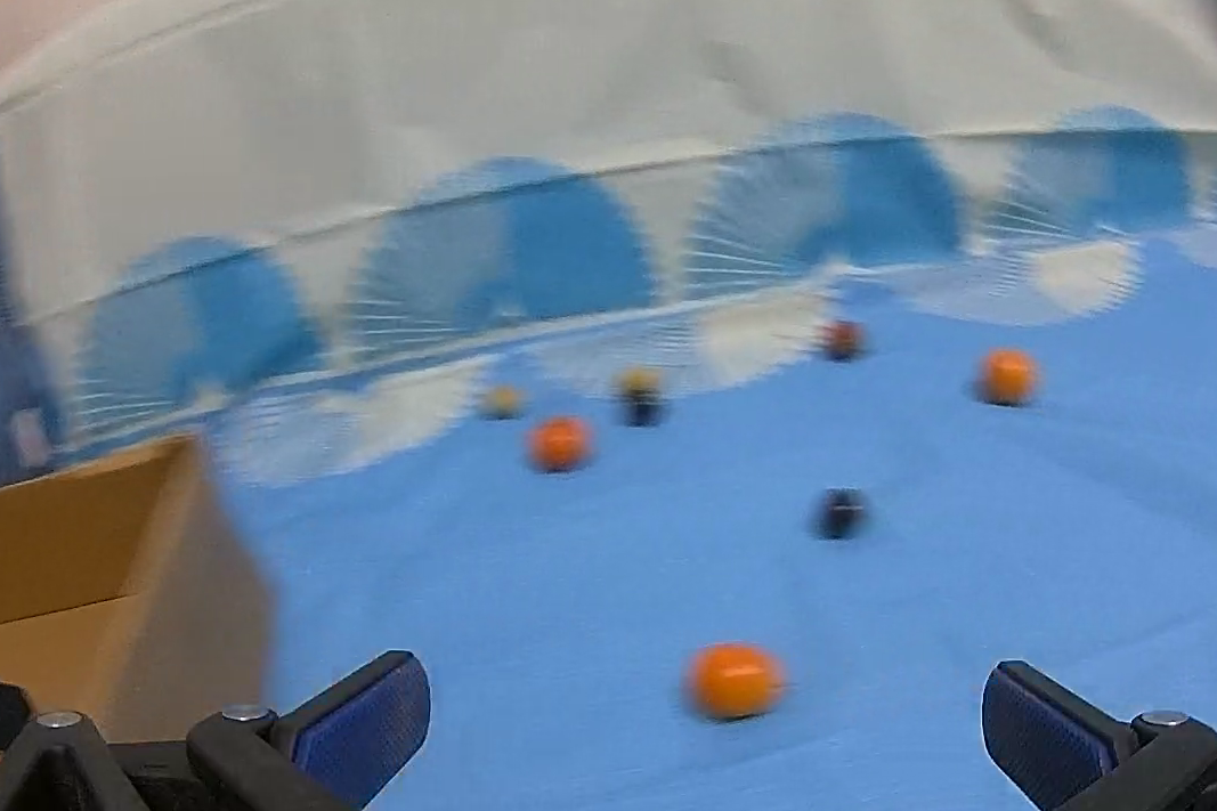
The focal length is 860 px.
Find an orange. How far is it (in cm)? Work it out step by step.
Location: (730, 680)
Edges: (686, 683), (786, 683)
Size in pixels = 786 - 686 = 100 px
True size ≈ 4.7 cm
Depth = focal length · true size / size in pixels = 860 · 4.7 / 100 = 40.4 cm
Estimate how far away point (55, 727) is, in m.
0.074
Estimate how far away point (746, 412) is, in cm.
61.3
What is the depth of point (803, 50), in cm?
68.4
